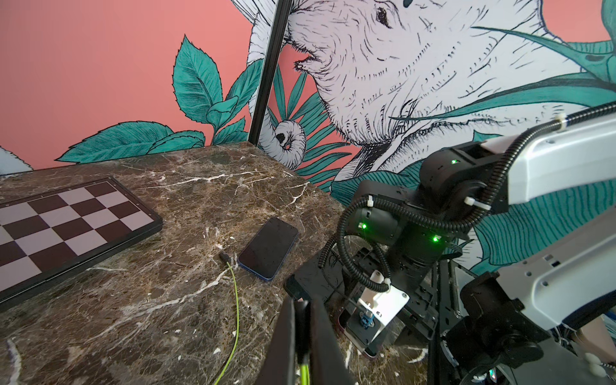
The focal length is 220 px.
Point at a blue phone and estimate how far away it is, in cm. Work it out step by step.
Pixel: (268, 248)
Edges: (253, 238), (285, 258)
Apparent span = sqrt((285 - 253)**2 + (258 - 238)**2) = 38 px
Actual span ~ 7.3 cm
Depth = focal length * actual span / apparent span = 220 * 7.3 / 38 = 42.3 cm
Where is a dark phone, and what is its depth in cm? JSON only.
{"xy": [306, 280], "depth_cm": 39.2}
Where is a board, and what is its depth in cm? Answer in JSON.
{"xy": [66, 226], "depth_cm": 29.6}
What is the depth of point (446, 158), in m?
0.247
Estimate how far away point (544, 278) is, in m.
0.268
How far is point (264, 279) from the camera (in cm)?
36.6
